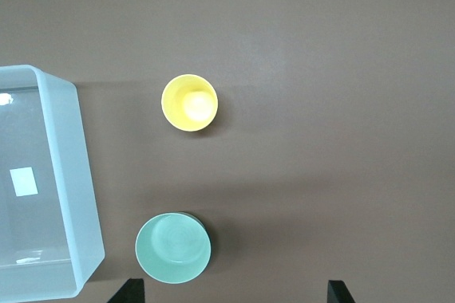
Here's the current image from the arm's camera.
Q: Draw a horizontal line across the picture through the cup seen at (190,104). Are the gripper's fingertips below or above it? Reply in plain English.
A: The gripper's fingertips appear below the cup seen at (190,104) in the picture.
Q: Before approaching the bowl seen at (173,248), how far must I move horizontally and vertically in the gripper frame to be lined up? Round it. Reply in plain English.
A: Aligning the claw with the bowl seen at (173,248) in the gripper's own frame takes 5 inches to the left and 4 inches down.
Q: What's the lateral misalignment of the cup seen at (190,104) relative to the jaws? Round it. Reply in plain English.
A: The side offset from the fingertips to the cup seen at (190,104) works out to 4 inches to the left.
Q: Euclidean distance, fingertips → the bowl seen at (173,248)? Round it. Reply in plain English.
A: The distance separating the bowl seen at (173,248) from the fingertips is 15 inches.
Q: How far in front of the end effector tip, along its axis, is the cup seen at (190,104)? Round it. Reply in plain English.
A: Along where the gripper points, the separation between its tips and the cup seen at (190,104) is 13 inches.
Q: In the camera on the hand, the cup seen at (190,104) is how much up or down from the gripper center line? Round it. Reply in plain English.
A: Aligning the fingers with the cup seen at (190,104), as seen in the wrist camera, takes a vertical move of 5 inches up.
